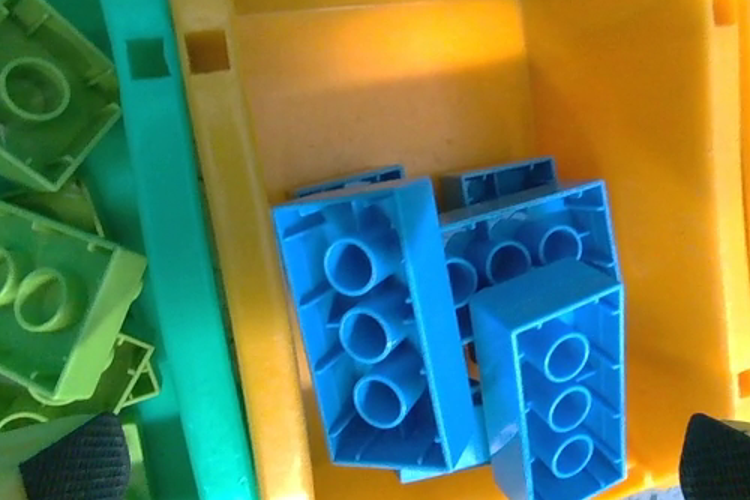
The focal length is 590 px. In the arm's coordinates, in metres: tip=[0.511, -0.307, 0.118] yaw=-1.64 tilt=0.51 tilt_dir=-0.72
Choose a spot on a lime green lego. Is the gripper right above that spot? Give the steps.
Lime green lego: at (17, 89)
Where the gripper would land: (339, 360)
Error right in the image: about -0.066 m
Error up in the image: about 0.062 m
Image right, in the arm's axes = (cos(yaw), sin(yaw)) = (cos(-1.64), sin(-1.64)) = (-0.069, -0.998)
Image up, in the arm's axes = (-sin(yaw), cos(yaw)) = (0.998, -0.069)
Move = error right * image right + error up * image up = -0.066 * (-0.069, -0.998) + 0.062 * (0.998, -0.069) = (0.066, 0.062) m
Goal = tip + move = (0.511, -0.307) + (0.066, 0.062) = (0.577, -0.245) m
Distance to move = sqrt(0.066^2 + 0.062^2) = 0.091 m
Lined up (within 0.02 m)? 0.091 >= 0.02, so no
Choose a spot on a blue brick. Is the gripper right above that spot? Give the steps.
Blue brick: at (497, 180)
Where the gripper would land: (339, 360)
Error right in the image: about 0.053 m
Error up in the image: about 0.043 m
Image right, in the arm's axes = (cos(yaw), sin(yaw)) = (cos(-1.64), sin(-1.64)) = (-0.069, -0.998)
Image up, in the arm's axes = (-sin(yaw), cos(yaw)) = (0.998, -0.069)
Move = error right * image right + error up * image up = 0.053 * (-0.069, -0.998) + 0.043 * (0.998, -0.069) = (0.039, -0.056) m
Goal = tip + move = (0.511, -0.307) + (0.039, -0.056) = (0.550, -0.363) m
Distance to move = sqrt(0.039^2 + (-0.056)^2) = 0.068 m
Lined up (within 0.02 m)? 0.068 >= 0.02, so no
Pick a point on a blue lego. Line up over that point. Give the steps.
Blue lego: at (548, 326)
Where the gripper would land: (339, 360)
Error right in the image: about 0.048 m
Error up in the image: about 0.007 m
Image right, in the arm's axes = (cos(yaw), sin(yaw)) = (cos(-1.64), sin(-1.64)) = (-0.069, -0.998)
Image up, in the arm's axes = (-sin(yaw), cos(yaw)) = (0.998, -0.069)
Move = error right * image right + error up * image up = 0.048 * (-0.069, -0.998) + 0.007 * (0.998, -0.069) = (0.004, -0.048) m
Goal = tip + move = (0.511, -0.307) + (0.004, -0.048) = (0.515, -0.355) m
Distance to move = sqrt(0.004^2 + (-0.048)^2) = 0.048 m
Lined up to begin with (within 0.02 m)? 0.048 >= 0.02, so no
